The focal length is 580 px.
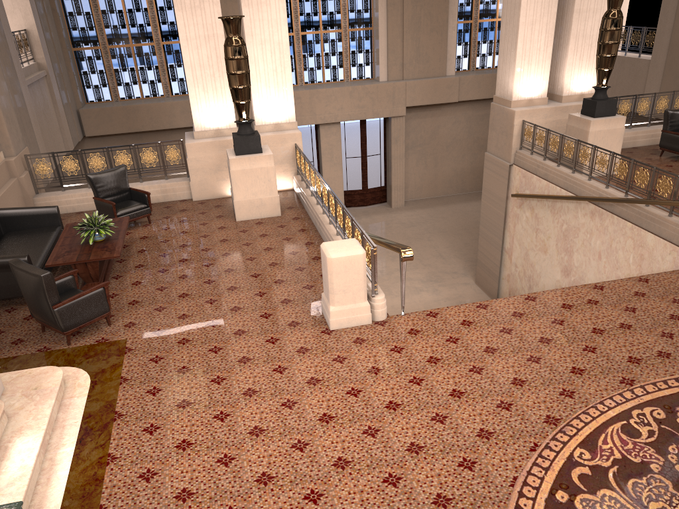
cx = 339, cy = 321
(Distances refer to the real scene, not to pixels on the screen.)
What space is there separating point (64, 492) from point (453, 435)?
113 inches

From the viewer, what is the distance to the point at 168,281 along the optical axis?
723 cm

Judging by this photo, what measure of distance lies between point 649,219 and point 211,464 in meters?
6.64

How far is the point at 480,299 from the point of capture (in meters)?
12.7

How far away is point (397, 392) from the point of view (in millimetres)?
5021

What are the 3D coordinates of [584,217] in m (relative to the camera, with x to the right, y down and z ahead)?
(3.84, -1.63, 9.15)

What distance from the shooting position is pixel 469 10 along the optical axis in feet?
55.4

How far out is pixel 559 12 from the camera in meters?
10.7

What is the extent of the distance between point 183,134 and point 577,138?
425 inches

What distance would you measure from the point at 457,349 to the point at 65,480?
3495 millimetres

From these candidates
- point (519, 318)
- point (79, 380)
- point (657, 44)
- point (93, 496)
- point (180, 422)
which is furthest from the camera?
point (657, 44)

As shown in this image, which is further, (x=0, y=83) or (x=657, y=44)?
(x=657, y=44)

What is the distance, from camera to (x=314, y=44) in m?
16.4

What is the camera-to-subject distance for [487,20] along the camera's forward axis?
674 inches

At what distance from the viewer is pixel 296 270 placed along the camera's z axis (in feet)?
24.1

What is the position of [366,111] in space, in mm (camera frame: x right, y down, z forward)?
(762, -5956, 16571)

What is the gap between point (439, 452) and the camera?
4346mm

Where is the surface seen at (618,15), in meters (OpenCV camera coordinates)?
(4.35, -4.77, 9.10)

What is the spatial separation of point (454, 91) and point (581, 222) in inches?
362

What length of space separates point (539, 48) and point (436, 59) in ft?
22.3

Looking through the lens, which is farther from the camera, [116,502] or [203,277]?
[203,277]

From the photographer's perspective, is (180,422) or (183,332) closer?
(180,422)

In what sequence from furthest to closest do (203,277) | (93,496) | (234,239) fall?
(234,239), (203,277), (93,496)
